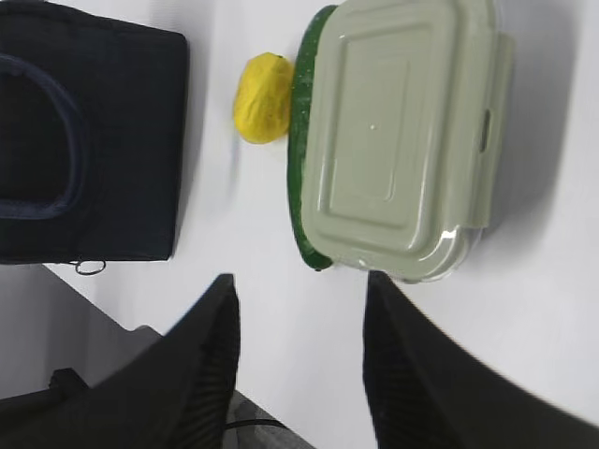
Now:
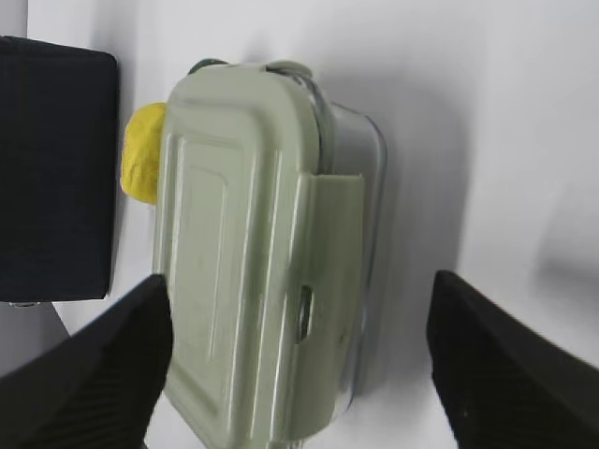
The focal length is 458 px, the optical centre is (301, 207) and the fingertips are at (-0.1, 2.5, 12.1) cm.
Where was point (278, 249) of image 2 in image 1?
[470, 84]
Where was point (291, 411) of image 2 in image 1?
[474, 204]
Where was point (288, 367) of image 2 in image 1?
[474, 170]
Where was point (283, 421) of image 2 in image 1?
[470, 210]
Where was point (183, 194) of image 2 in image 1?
[352, 83]
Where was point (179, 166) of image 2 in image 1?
[347, 63]
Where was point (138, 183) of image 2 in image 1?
[255, 118]
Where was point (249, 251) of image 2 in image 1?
[442, 93]
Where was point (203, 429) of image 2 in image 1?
[381, 249]
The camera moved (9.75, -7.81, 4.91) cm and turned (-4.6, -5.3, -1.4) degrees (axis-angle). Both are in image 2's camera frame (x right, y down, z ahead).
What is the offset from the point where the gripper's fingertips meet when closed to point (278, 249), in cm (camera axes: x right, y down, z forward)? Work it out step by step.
Same point in image 1: (470, 84)
Lens distortion: small
Without the rotation = (470, 84) rotated by (4.6, 5.3, 1.4) degrees = (529, 43)
Parallax in x = 529 - 278 = 251 px
Pixels from centre = 529 - 301 = 228 px
Depth = (focal length * move right - pixels from centre * move ahead) / parallax = (458 * 9.75 - 228 * 4.91) / 251 = (4465.5 - 1119.48) / 251 = 3346.02 / 251 = 13.3 cm
Right of the camera = (x - centre x) * depth / focal length = (278 - 301) * 13.3 / 458 = -0.7 cm
Down from the camera = (y - centre y) * depth / focal length = (249 - 207) * 13.3 / 458 = 1.2 cm
Offset = (right, down, depth) - fingertips = (-0.7, 1.2, 13.3) - (-0.1, 2.5, 12.1) = (-0.6, -1.3, 1.2) cm
Would the fingertips close on that exact spot? no
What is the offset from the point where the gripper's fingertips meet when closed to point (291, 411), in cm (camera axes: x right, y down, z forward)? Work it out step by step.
Same point in image 1: (474, 204)
Lens distortion: small
Without the rotation = (474, 204) rotated by (4.6, 5.3, 1.4) degrees = (526, 171)
Parallax in y = 171 - 411 = -240 px
Pixels from centre = 171 - 207 = -36 px
Depth = (focal length * move down - pixels from centre * move ahead) / parallax = (458 * (-7.81) - (-36) * 4.91) / (-240) = (-3576.98 - (-176.76)) / (-240) = -3400.22 / (-240) = 14.2 cm
Right of the camera = (x - centre x) * depth / focal length = (291 - 301) * 14.2 / 458 = -0.3 cm
Down from the camera = (y - centre y) * depth / focal length = (411 - 207) * 14.2 / 458 = 6.3 cm
Offset = (right, down, depth) - fingertips = (-0.3, 6.3, 14.2) - (-0.1, 2.5, 12.1) = (-0.2, 3.8, 2.1) cm
Would the fingertips close on that exact spot? no
